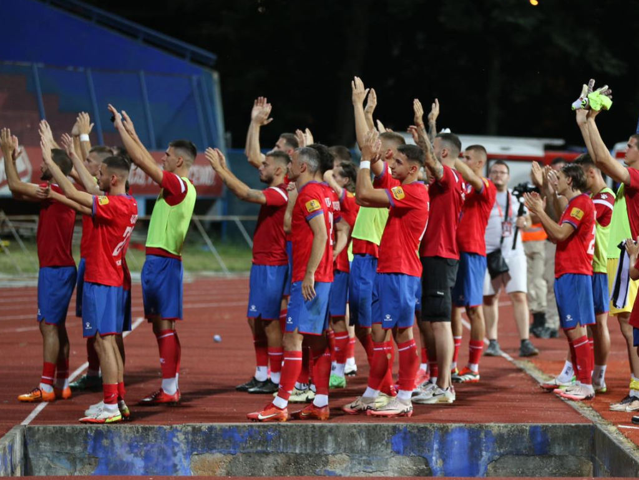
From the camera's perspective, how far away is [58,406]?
55.1 ft

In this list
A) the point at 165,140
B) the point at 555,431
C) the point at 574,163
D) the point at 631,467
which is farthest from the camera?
the point at 165,140

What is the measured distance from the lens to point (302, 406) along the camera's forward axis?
17.0 meters

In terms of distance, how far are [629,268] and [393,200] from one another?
2134 millimetres

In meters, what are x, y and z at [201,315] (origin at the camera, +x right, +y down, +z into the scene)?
(-2.02, 1.30, 33.09)

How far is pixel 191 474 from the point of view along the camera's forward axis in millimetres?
14648

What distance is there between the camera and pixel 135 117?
199 ft

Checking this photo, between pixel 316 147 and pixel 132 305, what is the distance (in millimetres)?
19607

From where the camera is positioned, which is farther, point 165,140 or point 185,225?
point 165,140

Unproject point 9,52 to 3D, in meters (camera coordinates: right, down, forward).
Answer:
(-9.97, -6.03, 62.00)

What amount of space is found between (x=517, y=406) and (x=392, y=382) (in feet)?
3.71

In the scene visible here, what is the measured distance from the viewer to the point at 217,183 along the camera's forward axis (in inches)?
2381

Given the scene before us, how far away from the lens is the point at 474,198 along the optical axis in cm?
1931

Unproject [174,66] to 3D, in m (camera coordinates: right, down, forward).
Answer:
(-4.83, -5.78, 64.12)

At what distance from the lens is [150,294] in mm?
16937

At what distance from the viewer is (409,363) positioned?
16047mm

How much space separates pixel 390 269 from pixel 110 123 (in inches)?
1774

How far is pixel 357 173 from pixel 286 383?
1847mm

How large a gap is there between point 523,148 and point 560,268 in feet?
134

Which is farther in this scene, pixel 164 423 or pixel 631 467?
pixel 164 423

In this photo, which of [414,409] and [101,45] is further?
[101,45]

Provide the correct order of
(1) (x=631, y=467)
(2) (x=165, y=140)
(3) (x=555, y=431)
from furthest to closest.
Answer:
1. (2) (x=165, y=140)
2. (3) (x=555, y=431)
3. (1) (x=631, y=467)

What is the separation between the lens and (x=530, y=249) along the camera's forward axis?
27.4 metres
